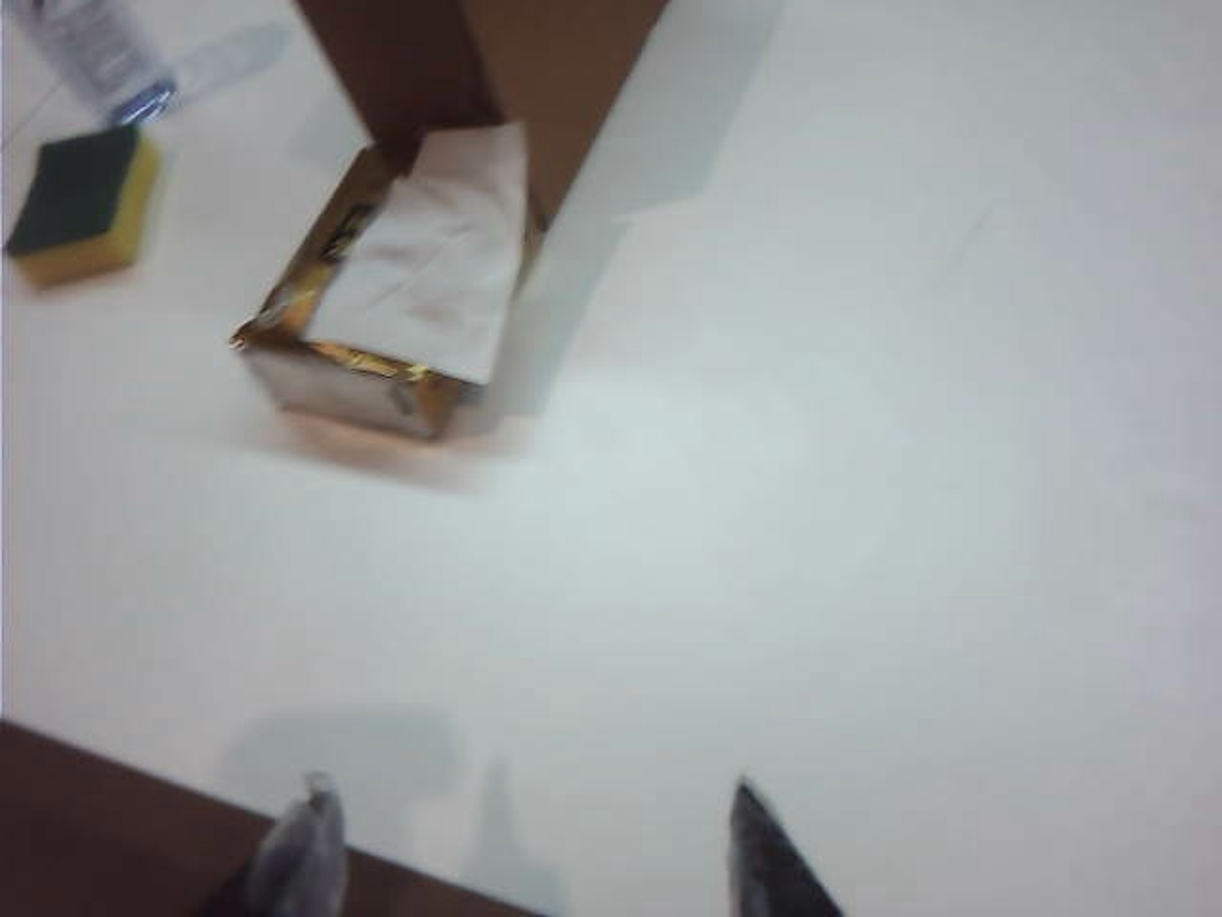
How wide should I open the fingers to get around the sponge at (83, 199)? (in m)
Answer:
0.078m
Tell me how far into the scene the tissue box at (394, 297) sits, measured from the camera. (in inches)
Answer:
16.0in
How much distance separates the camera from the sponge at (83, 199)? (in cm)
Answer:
54.3cm
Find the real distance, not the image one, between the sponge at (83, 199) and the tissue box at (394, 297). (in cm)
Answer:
28.0cm
